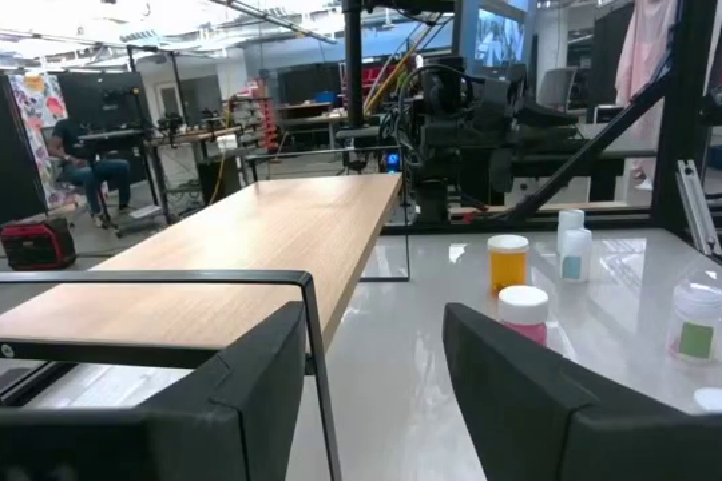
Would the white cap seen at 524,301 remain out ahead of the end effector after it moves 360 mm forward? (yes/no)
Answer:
no
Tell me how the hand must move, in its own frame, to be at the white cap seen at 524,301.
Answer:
right by 145 mm, down by 111 mm, forward by 225 mm
